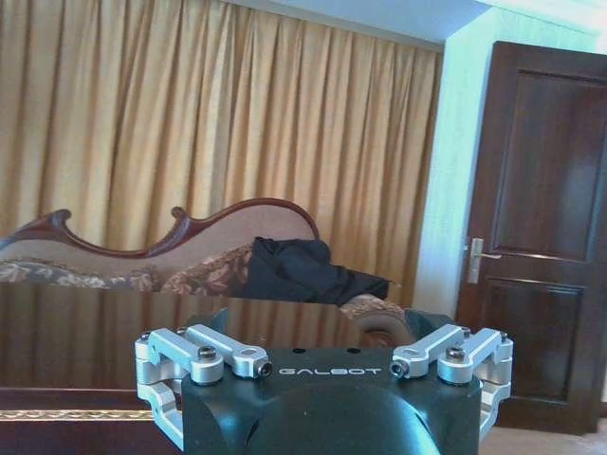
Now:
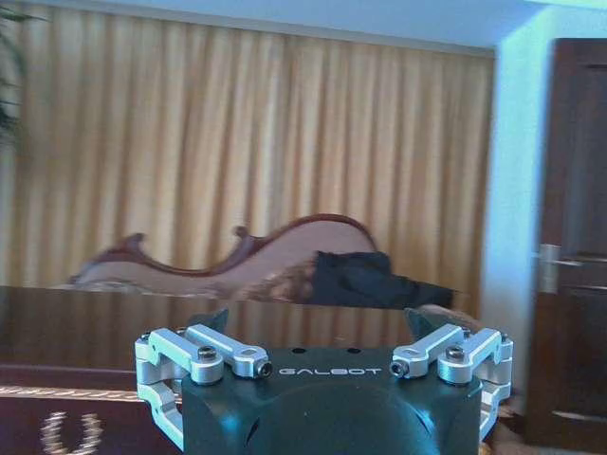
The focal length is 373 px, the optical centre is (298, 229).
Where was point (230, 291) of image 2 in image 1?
[165, 275]
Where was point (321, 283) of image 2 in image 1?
[258, 270]
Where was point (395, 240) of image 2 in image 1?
[337, 228]
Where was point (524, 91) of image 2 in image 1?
[466, 89]
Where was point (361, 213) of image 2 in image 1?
[305, 199]
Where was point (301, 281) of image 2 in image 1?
[238, 266]
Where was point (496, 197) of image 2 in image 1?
[434, 190]
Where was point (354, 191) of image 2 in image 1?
[299, 175]
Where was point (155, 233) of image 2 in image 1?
[84, 210]
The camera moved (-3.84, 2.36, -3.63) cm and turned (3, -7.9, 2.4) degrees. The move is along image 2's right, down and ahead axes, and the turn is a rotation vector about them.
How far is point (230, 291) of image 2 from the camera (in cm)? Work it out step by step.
Match in image 1: (165, 275)
Lens distortion: small
With the camera's turn undone = (165, 275) rotated by (-3, 7.9, -2.4) degrees = (222, 297)
Shift in x = 222 - 230 = -8 px, too small to triangulate
Estimated depth ≈ 194.7 cm
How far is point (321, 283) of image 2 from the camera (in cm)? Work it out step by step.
Match in image 1: (258, 270)
Lens distortion: small
With the camera's turn undone = (258, 270) rotated by (-3, 7.9, -2.4) degrees = (312, 290)
Shift in x = 312 - 321 = -9 px, too small to triangulate
Estimated depth ≈ 151.8 cm
